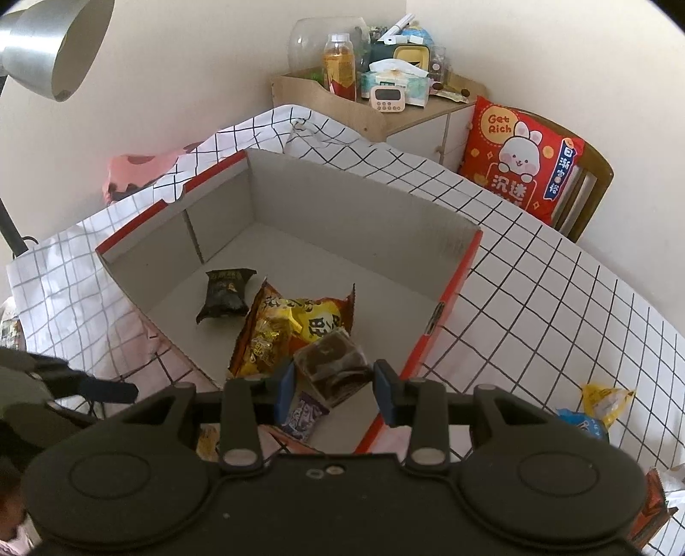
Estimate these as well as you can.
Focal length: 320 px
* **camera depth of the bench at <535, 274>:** 0.344 m
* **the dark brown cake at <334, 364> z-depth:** 0.134 m
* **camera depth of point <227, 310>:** 0.288 m
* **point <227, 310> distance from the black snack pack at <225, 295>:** 0.014 m
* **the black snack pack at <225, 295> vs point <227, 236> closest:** the black snack pack at <225, 295>
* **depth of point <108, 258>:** 0.235 m
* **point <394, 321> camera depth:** 0.305 m
